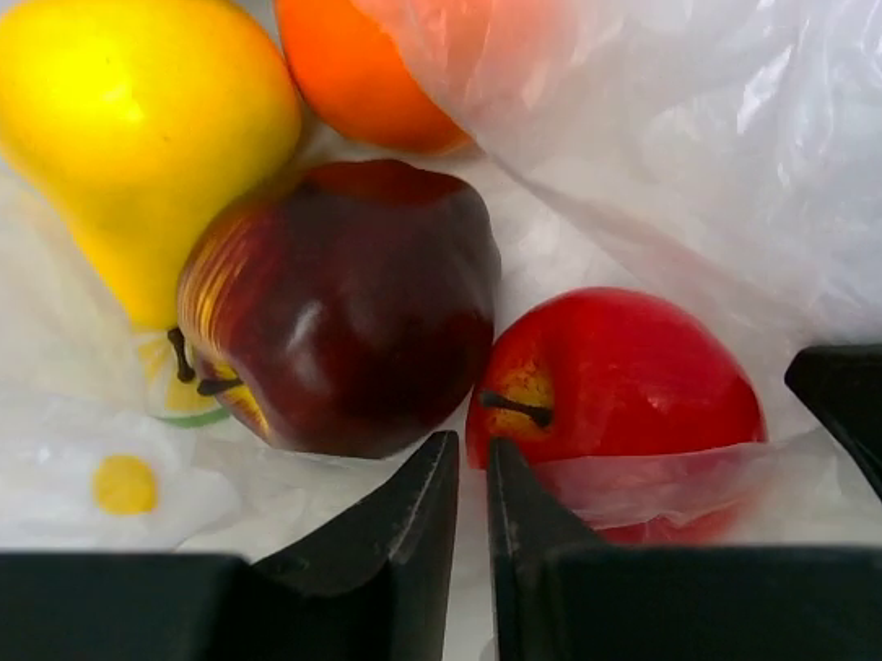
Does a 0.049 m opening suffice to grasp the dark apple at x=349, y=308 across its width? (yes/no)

no

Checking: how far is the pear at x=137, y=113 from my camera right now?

approximately 16 cm

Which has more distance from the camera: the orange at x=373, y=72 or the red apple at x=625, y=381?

the orange

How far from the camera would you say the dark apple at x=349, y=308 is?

approximately 14 cm

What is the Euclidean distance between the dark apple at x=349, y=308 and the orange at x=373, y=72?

approximately 8 cm

